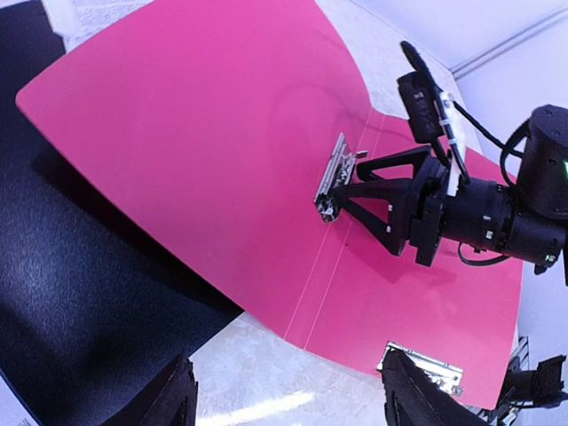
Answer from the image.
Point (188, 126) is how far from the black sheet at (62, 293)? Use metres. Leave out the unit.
0.125
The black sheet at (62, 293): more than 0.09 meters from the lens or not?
Yes.
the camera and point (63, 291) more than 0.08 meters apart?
Yes.
